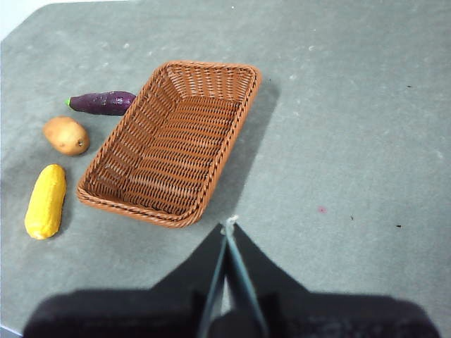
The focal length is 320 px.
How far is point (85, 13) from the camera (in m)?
0.868
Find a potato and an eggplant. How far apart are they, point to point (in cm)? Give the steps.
Potato: pixel (66, 135), depth ≈ 52.2 cm
Eggplant: pixel (103, 102), depth ≈ 57.9 cm
Offset across the image ≈ 7.6 cm
Depth offset = 57.9 − 52.2 = 5.7 cm
Distance = √(offset across the image² + depth offset²) = √(7.6² + 5.7²) = 9.5 cm
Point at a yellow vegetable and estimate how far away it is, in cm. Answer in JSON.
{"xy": [46, 201], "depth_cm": 47.2}
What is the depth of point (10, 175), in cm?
56.5
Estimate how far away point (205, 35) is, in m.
0.694
